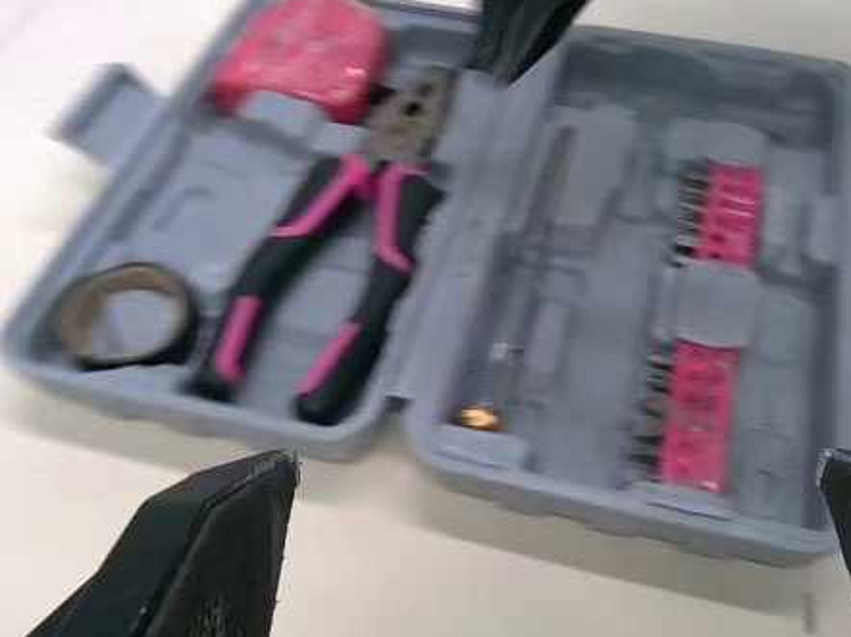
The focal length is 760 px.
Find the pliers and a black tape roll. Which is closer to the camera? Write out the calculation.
Pliers: at (384, 174), depth: about 26.1 cm
Black tape roll: at (83, 303), depth: about 23.2 cm
Depths: 23.2 < 26.1
Answer: black tape roll
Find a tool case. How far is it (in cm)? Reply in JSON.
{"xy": [653, 106], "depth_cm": 28.9}
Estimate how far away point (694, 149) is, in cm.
25.7
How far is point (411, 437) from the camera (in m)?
0.197
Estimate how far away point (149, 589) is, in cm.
6.3
